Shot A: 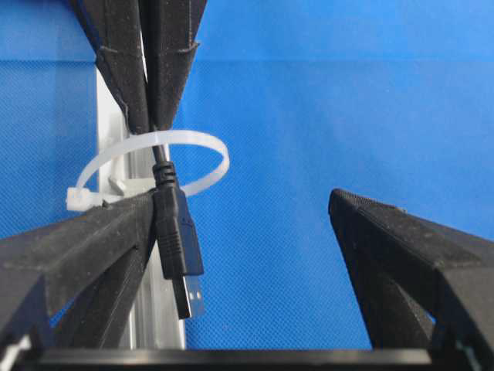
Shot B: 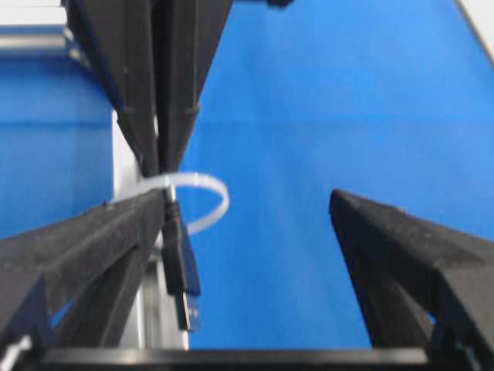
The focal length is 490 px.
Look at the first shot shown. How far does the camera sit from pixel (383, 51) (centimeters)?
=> 29.3
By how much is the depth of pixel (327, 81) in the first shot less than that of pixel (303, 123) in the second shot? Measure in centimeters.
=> 4.6
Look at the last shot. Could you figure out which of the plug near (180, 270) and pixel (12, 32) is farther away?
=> pixel (12, 32)
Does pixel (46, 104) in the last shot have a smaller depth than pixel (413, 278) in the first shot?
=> nope
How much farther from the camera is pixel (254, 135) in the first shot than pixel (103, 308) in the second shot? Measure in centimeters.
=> 13.2
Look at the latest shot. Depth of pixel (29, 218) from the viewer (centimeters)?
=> 25.2
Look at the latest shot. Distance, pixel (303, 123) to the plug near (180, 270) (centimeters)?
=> 17.4
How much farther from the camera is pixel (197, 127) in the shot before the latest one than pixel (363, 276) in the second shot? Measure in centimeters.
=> 12.1
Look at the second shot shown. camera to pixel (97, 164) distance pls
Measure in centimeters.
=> 27.9
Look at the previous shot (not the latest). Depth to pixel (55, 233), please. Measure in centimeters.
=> 9.8
